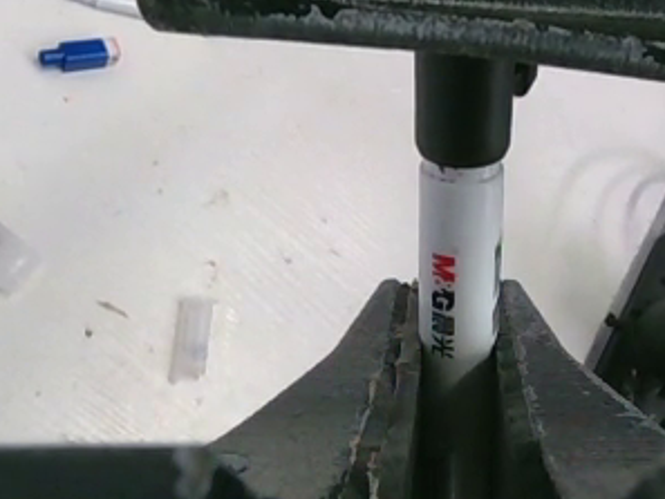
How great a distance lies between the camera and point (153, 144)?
490mm

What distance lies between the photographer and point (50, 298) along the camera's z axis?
43.6cm

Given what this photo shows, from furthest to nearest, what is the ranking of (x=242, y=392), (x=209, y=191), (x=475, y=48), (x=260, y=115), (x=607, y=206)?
(x=607, y=206), (x=260, y=115), (x=209, y=191), (x=242, y=392), (x=475, y=48)

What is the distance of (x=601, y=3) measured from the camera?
7.8 centimetres

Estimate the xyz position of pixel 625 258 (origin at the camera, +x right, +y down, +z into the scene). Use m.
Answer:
(0.210, 0.007, 0.610)

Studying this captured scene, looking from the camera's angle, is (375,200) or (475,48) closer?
(475,48)

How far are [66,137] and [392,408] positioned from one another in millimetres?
413

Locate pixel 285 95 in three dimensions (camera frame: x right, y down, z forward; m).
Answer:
(-0.027, -0.095, 0.540)

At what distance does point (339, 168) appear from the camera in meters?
0.536

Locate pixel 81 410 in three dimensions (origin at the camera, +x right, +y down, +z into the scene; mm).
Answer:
(-112, 72, 423)

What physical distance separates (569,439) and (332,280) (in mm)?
423

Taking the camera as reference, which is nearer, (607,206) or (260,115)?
(260,115)

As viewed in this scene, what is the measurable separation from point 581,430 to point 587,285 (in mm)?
525

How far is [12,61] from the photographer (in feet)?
1.560

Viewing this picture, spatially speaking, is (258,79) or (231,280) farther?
(258,79)

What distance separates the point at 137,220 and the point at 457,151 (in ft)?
1.276

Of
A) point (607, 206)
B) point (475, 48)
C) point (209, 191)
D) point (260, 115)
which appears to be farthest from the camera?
point (607, 206)

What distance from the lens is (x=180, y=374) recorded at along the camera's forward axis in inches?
17.58

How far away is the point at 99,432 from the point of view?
1.382ft

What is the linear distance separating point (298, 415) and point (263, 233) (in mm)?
409

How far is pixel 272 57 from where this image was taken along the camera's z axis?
549 mm

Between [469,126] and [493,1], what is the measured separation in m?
0.021

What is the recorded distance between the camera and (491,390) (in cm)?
11.3
